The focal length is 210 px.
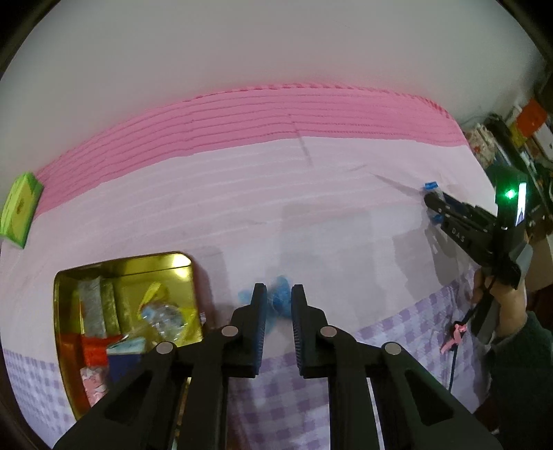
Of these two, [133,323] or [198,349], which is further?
[133,323]

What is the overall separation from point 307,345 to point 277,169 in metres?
0.204

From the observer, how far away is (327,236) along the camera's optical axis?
0.688 feet

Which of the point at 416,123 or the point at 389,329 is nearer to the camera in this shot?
the point at 389,329

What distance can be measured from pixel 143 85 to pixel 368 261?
0.412 meters

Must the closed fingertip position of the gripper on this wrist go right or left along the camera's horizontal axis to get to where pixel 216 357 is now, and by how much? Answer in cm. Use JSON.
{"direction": "left", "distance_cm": 2.1}

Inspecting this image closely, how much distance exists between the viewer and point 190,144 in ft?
0.823

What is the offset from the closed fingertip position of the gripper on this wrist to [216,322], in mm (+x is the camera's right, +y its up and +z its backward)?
(-52, -42, -39)

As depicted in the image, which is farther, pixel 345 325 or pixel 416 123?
pixel 416 123

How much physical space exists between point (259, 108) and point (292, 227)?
207 millimetres

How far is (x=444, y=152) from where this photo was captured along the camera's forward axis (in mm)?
302

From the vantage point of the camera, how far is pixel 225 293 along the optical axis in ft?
0.594

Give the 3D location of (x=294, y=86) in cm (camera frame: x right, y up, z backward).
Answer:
(3.1, 26.1, -31.4)

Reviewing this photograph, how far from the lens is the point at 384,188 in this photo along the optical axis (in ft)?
0.797

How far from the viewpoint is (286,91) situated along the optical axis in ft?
1.012

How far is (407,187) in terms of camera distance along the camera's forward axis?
0.816 feet

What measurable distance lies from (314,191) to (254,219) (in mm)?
74

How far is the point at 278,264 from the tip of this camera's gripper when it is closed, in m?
0.065

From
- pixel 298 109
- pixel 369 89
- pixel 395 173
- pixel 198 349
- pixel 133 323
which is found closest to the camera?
pixel 198 349

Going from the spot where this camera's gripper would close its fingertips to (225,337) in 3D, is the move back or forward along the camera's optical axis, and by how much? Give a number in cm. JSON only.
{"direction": "back", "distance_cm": 5.7}

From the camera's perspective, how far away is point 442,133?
321 mm

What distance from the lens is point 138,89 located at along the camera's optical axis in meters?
0.235

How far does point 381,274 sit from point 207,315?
17.3 centimetres

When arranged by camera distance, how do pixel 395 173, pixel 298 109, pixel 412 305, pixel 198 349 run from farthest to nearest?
pixel 298 109 > pixel 395 173 > pixel 412 305 > pixel 198 349

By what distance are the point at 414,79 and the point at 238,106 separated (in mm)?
411

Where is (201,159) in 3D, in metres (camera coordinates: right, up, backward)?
(-0.093, 0.092, -0.241)

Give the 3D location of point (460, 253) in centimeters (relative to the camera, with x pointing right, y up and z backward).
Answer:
(25.5, -2.8, -21.4)
